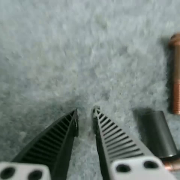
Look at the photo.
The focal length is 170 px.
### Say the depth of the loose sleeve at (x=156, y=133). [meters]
around 0.129 meters

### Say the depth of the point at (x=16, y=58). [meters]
around 0.181 meters

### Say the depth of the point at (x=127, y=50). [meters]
around 0.167 meters

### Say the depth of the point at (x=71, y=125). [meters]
around 0.116 meters

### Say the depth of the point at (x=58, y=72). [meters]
around 0.169 meters

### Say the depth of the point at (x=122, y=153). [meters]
around 0.083 meters

